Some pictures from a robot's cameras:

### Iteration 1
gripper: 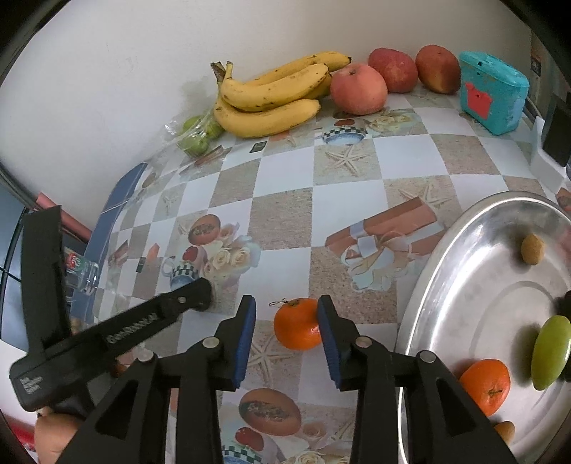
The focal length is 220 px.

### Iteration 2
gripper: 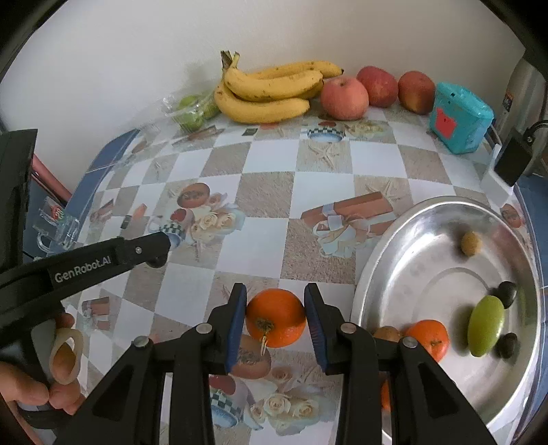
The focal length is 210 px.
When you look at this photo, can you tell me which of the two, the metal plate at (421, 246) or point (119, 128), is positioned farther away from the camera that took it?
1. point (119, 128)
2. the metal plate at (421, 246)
1.
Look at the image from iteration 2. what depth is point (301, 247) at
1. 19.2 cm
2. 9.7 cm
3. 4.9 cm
1.
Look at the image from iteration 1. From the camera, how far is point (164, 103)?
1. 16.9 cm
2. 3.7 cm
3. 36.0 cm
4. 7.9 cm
3.
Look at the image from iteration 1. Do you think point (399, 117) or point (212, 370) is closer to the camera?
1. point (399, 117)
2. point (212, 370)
2.
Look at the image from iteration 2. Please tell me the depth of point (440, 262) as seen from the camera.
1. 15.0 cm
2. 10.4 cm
1.
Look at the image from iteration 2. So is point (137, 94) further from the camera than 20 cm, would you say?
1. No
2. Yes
2.
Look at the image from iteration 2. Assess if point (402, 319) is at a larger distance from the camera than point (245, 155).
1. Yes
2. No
2.
